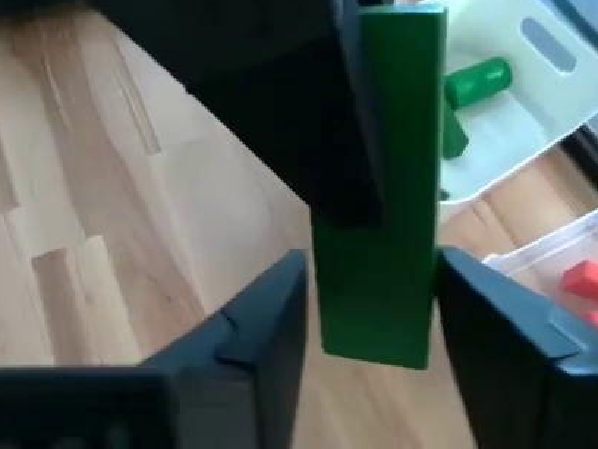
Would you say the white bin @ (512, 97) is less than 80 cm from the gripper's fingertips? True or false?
True.
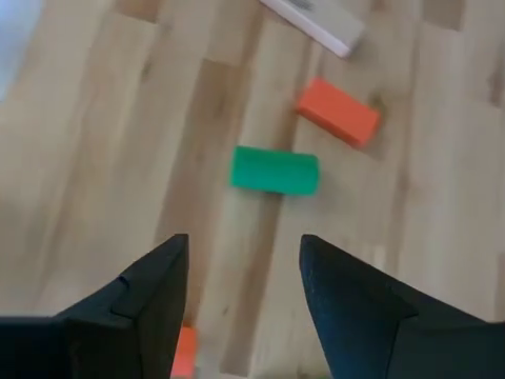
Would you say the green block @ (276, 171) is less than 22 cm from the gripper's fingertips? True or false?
True.
